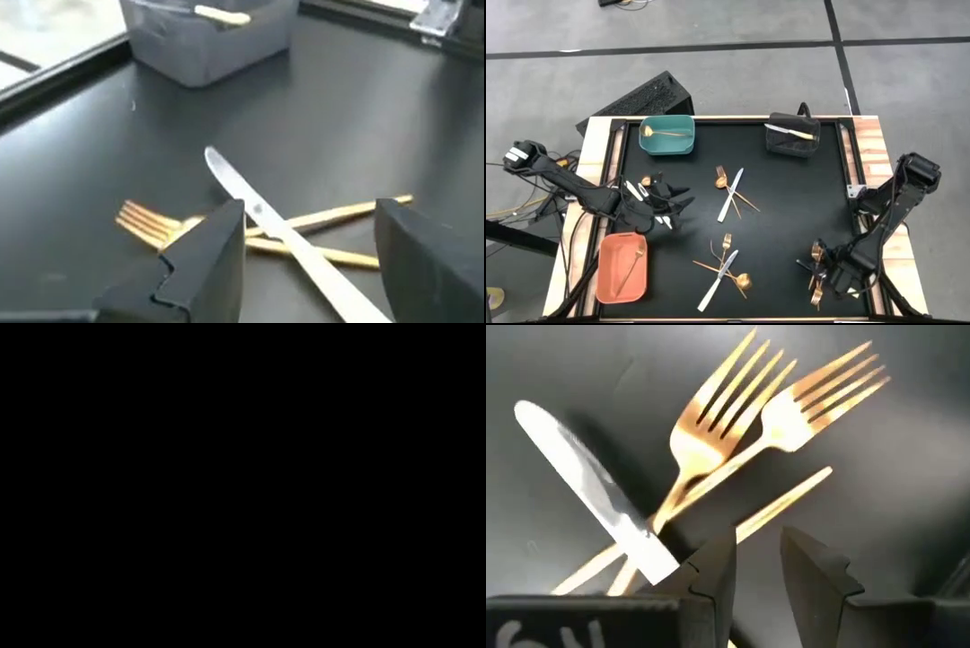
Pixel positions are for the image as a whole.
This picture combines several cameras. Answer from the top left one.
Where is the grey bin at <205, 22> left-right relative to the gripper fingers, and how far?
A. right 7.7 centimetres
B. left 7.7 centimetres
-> B. left 7.7 centimetres
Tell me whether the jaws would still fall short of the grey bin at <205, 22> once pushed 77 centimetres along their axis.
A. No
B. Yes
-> A. No
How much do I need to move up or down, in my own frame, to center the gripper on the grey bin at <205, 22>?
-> Up 1.7 centimetres.
